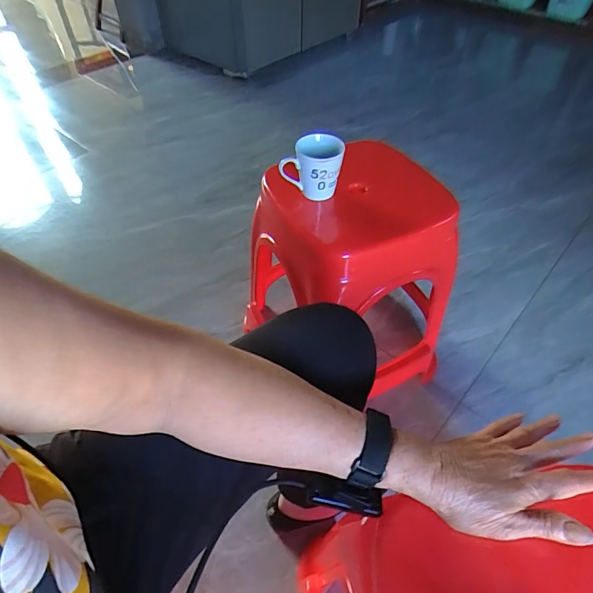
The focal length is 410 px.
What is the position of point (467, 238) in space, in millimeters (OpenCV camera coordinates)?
(512, -173, 1228)

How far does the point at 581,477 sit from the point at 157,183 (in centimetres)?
138.7

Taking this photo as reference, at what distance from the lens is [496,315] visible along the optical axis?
1080 mm

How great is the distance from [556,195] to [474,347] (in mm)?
721

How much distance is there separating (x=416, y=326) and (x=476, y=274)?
0.807 ft

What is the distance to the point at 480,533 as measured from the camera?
34.2 cm

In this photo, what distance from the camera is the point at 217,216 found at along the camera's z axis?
1.335 meters

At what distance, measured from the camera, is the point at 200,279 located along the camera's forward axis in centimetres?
120.5

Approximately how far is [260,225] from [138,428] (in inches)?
19.36

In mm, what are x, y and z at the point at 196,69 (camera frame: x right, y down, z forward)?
(-527, -1193, 2163)

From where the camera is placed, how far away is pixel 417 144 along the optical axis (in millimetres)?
1482

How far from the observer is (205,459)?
40.3cm

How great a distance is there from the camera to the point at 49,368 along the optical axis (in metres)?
0.229

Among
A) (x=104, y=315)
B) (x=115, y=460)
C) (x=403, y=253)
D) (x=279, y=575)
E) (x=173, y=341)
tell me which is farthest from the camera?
(x=279, y=575)

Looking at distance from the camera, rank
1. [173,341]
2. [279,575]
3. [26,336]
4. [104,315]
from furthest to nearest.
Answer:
[279,575] → [173,341] → [104,315] → [26,336]

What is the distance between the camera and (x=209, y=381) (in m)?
0.337

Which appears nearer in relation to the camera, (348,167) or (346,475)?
(346,475)

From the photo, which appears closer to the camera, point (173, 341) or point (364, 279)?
point (173, 341)

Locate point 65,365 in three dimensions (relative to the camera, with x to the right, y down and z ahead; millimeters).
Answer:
(-133, 40, 237)

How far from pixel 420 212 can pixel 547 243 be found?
2.734 feet

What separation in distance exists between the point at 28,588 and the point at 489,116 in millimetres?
1864

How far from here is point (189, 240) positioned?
1291 millimetres

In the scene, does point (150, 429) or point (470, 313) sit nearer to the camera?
point (150, 429)
